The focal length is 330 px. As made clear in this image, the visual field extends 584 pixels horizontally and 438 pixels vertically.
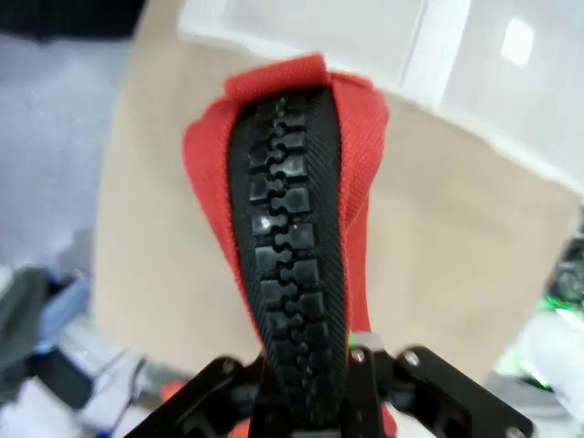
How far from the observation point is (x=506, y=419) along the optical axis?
65 mm

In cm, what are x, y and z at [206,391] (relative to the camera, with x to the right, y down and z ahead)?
(-2.7, 5.1, 9.1)

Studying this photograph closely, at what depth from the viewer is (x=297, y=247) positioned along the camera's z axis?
0.238 ft

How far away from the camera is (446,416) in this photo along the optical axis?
8.0 centimetres

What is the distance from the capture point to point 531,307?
38.4 cm

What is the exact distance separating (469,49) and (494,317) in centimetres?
34.3

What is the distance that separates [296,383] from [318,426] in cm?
1.6

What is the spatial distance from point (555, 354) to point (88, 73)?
1791 mm

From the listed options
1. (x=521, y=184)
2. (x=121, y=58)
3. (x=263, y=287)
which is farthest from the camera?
(x=121, y=58)

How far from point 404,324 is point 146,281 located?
328mm

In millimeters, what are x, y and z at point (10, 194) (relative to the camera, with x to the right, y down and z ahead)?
(-1555, -163, 1334)

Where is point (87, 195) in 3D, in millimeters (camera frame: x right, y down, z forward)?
(-956, -133, 1325)

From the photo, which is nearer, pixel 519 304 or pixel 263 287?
pixel 263 287

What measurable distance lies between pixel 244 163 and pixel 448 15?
0.326m

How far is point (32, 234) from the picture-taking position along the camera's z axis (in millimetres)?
1406

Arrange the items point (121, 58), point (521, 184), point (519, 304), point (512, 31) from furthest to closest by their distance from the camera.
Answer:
point (121, 58) > point (519, 304) > point (521, 184) > point (512, 31)

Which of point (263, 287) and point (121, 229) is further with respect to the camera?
point (121, 229)

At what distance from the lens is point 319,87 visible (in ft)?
0.286

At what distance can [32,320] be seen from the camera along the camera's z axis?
40.89 inches

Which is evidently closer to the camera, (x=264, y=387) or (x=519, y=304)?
(x=264, y=387)

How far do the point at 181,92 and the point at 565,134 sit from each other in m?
0.449

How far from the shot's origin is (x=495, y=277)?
1.207 ft

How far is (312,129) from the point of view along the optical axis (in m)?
0.076
